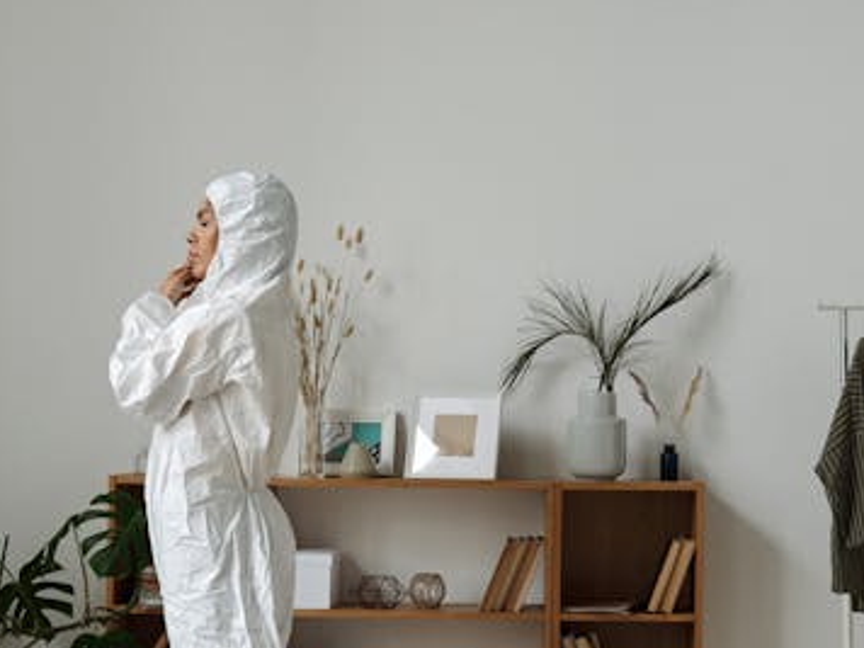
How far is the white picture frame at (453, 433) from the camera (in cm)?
455.5
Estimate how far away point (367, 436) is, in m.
4.62
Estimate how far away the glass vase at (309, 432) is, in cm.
459.0
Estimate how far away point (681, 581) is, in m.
4.45
